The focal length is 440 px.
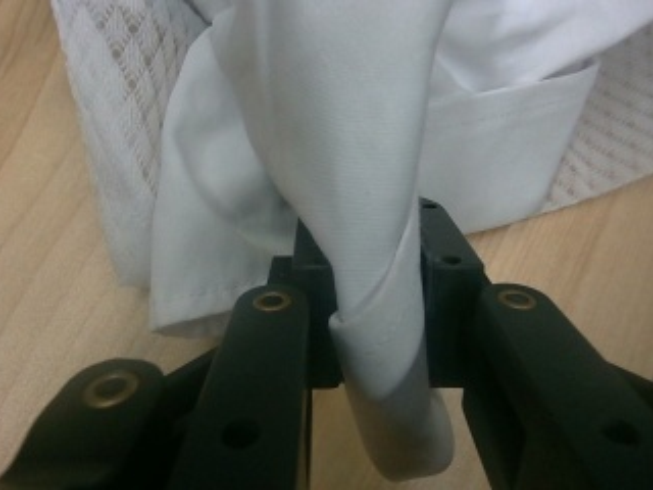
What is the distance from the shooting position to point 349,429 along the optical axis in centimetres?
11.7

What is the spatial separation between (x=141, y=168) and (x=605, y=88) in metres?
0.149

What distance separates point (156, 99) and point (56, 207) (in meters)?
0.048

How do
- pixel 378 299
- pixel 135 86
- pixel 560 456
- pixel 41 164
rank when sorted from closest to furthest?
pixel 560 456, pixel 378 299, pixel 135 86, pixel 41 164

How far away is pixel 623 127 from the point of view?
0.481ft

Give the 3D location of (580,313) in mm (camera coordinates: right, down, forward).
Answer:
(77, 21, 131)

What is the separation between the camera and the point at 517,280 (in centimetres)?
13.2

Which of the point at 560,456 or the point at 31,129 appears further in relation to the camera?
the point at 31,129

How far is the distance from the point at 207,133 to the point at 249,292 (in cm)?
4.5

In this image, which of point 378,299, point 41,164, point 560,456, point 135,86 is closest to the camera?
point 560,456

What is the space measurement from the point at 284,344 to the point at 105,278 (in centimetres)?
7.9

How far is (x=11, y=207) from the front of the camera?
12.4 cm

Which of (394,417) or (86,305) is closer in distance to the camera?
(394,417)

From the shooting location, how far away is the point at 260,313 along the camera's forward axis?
0.233ft

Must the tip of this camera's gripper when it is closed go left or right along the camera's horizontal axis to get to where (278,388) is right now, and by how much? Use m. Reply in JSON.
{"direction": "left", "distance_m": 0.019}

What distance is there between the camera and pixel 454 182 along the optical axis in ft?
0.384

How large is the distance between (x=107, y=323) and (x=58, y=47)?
0.285ft

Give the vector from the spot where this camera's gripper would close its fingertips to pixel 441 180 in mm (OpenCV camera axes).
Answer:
(17, -19, 5)

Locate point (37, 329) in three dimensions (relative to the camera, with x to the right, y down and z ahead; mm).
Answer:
(-75, 22, 116)

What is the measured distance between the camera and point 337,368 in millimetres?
84

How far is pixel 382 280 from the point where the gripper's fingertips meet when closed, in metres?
0.034

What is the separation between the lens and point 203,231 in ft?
0.337

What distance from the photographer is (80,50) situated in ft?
0.327

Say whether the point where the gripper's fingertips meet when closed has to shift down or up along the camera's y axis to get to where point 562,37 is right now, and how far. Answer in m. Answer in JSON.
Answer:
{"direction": "up", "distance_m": 0.059}

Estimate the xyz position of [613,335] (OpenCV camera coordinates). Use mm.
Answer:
(86, 27, 130)

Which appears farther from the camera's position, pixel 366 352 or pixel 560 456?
pixel 366 352
